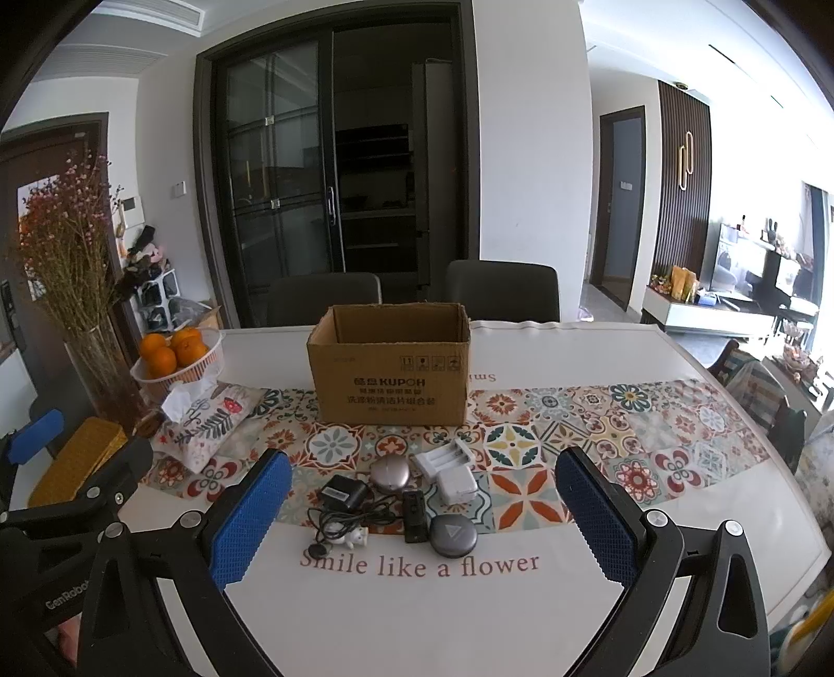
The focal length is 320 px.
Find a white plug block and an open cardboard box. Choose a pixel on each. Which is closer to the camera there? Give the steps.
White plug block: at (456, 484), depth ~ 37.5 cm
Open cardboard box: at (390, 383), depth ~ 46.9 cm
Compare the depths: 37.5 < 46.9
Closer to the camera: white plug block
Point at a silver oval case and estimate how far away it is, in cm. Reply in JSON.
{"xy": [390, 474], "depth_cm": 39.4}
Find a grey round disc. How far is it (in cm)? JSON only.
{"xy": [453, 534], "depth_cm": 31.6}
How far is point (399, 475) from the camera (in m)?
0.393
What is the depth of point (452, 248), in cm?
175.3
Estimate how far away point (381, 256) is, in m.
3.419
